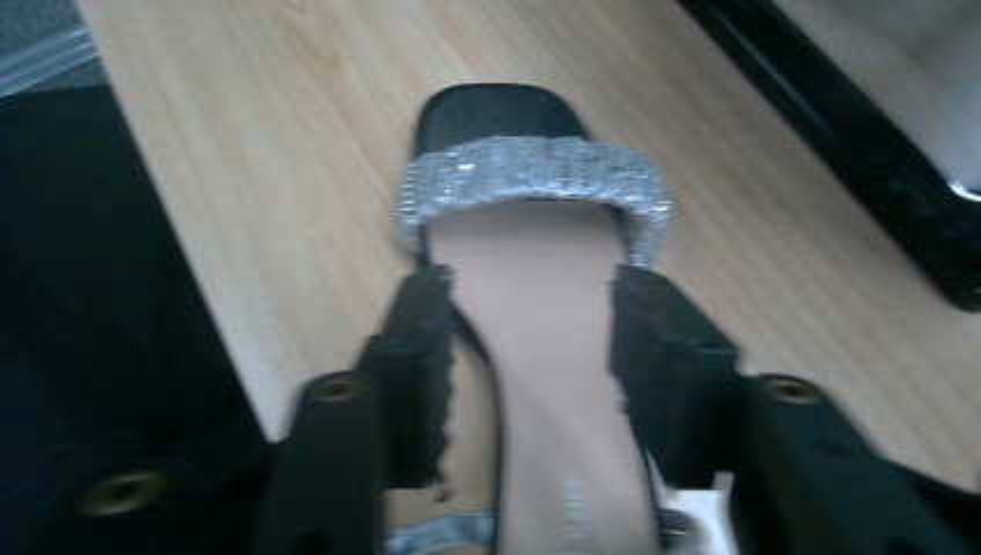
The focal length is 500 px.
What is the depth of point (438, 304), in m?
0.089
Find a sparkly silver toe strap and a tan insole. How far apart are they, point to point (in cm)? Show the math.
Sparkly silver toe strap: pixel (491, 169), depth ≈ 17.8 cm
Tan insole: pixel (533, 253), depth ≈ 21.0 cm
Offset in the image plane ≈ 3.3 cm
Depth offset = 21.0 - 17.8 = 3.2 cm
Distance = sqrt(offset in the image plane^2 + depth offset^2) = sqrt(3.3^2 + 3.2^2) = 4.6 cm
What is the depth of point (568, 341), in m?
0.201
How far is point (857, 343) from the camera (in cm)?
20.0
